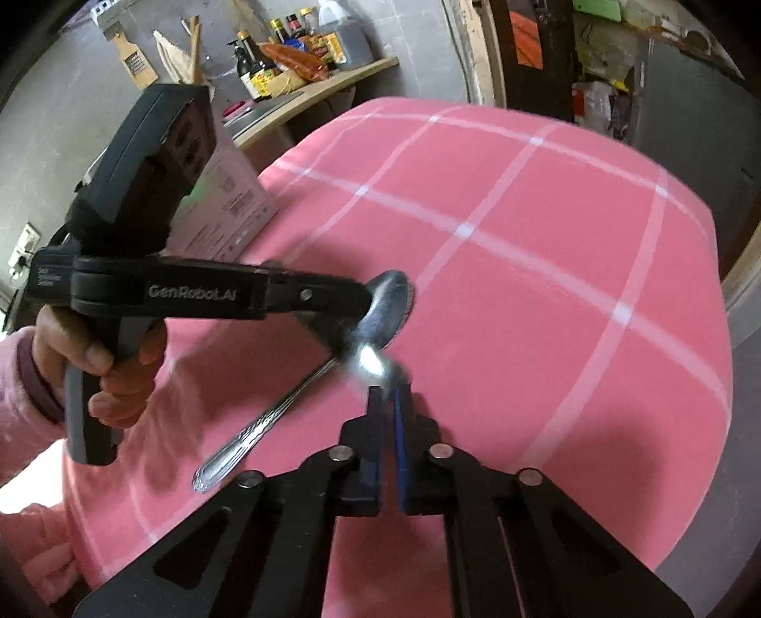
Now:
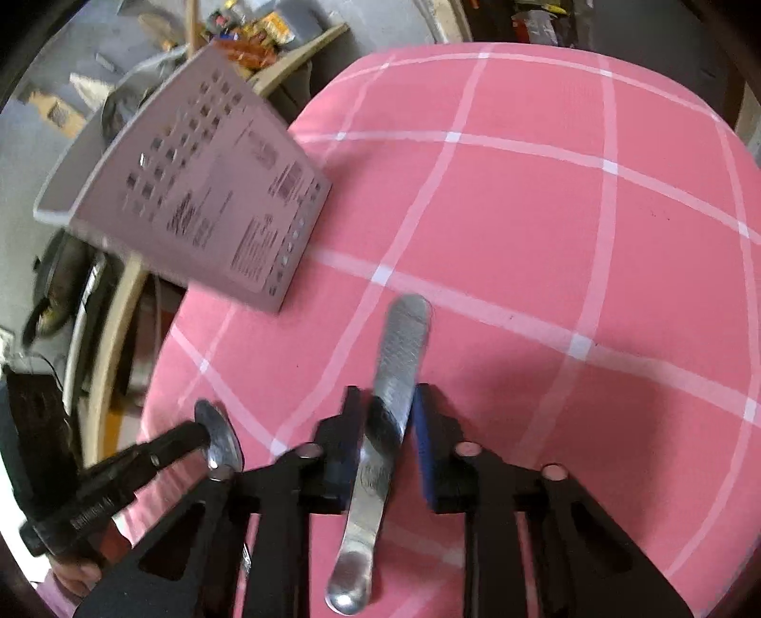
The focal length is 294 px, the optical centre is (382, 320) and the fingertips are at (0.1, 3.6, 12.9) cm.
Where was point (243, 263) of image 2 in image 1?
[193, 250]
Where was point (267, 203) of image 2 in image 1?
[220, 215]
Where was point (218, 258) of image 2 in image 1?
[175, 242]
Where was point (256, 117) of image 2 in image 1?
[224, 157]
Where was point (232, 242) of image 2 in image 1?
[187, 237]
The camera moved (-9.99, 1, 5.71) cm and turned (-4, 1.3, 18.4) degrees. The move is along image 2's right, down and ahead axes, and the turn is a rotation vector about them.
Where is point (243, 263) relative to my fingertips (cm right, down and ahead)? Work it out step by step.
In image 1: (193, 250)
Lens distortion: too large to triangulate
Estimated depth ~ 13.6 cm
Right of the camera ~ -7.1 cm
Down from the camera ~ -2.9 cm
From the fingertips = (right, down, depth) - fingertips = (-7.1, -2.9, 13.6) - (0.1, 3.6, 12.9) = (-7.2, -6.5, 0.7) cm
Would closing now pinch that exact spot? no
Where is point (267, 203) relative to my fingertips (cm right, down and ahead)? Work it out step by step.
In image 1: (220, 215)
Lens distortion: too large to triangulate
Estimated depth ~ 13.9 cm
Right of the camera ~ -6.1 cm
Down from the camera ~ -6.2 cm
From the fingertips = (right, down, depth) - fingertips = (-6.1, -6.2, 13.9) - (0.1, 3.6, 12.9) = (-6.2, -9.8, 1.0) cm
Would closing now pinch that exact spot? no
